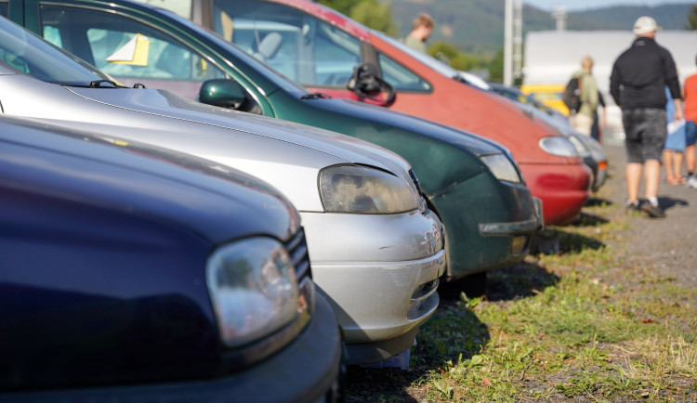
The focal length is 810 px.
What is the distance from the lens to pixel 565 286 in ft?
17.3

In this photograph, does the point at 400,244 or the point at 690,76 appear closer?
the point at 400,244

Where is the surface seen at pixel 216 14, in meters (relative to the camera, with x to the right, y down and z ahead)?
(-0.98, -1.39, 5.99)

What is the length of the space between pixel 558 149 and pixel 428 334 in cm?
258

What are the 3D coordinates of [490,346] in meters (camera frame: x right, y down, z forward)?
(0.68, 0.70, 3.89)

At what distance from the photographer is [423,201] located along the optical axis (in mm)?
3383

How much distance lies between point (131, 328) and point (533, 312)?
3.47 m

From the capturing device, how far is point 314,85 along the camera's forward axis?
6.00 m

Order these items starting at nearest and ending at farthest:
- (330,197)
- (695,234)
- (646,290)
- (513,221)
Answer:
(330,197)
(513,221)
(646,290)
(695,234)

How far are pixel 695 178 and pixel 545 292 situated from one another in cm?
899

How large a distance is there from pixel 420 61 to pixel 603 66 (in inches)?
1127

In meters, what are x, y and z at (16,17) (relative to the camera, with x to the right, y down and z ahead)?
(-1.76, -0.98, 4.29)

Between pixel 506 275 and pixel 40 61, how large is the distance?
357 cm

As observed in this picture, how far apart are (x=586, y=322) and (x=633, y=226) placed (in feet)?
13.9

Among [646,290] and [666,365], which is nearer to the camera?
[666,365]

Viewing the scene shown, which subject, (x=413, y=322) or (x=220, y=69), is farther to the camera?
(x=220, y=69)

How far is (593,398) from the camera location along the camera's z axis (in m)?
3.23

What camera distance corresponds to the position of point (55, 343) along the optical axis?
1361 millimetres

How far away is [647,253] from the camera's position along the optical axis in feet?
21.6

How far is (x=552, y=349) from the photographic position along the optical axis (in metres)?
3.91

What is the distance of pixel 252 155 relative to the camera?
283cm

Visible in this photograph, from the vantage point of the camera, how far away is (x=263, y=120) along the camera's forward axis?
3.24m

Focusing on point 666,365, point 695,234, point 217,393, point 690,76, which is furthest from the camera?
point 690,76
